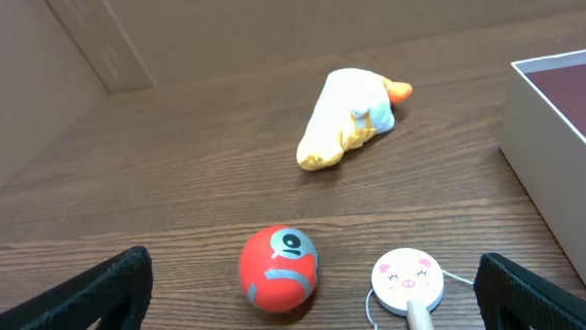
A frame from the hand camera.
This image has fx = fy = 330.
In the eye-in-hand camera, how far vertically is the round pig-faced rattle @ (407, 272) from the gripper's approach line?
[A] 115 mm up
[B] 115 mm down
[B]
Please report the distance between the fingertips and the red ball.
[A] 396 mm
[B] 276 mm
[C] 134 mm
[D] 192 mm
[C]
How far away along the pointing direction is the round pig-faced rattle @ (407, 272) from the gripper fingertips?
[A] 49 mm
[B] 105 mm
[B]
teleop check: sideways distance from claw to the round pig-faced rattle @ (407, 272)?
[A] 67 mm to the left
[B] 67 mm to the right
[B]
